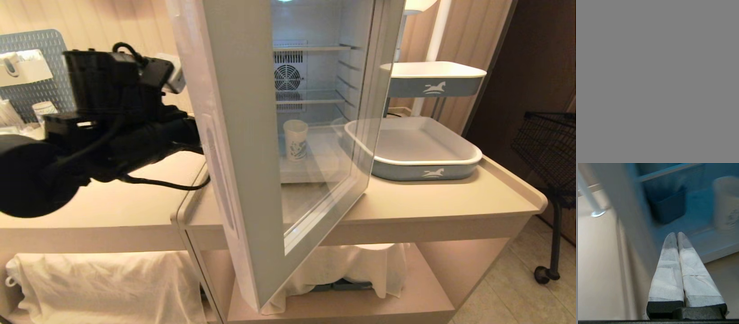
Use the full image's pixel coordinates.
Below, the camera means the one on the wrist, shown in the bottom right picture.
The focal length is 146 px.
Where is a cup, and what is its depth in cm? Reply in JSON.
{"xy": [731, 203], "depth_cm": 27.8}
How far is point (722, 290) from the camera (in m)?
0.318
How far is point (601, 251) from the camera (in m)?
0.462
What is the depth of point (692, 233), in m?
0.367
